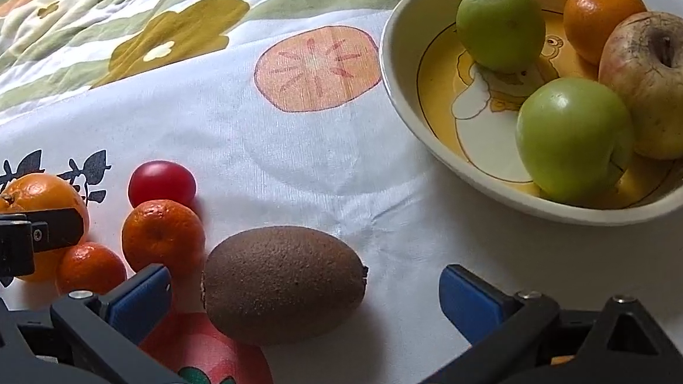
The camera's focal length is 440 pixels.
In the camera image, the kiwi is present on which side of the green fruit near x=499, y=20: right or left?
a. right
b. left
b
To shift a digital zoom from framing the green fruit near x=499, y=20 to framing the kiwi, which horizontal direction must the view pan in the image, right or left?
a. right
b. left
b
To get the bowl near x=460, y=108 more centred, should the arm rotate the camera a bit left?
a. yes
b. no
b
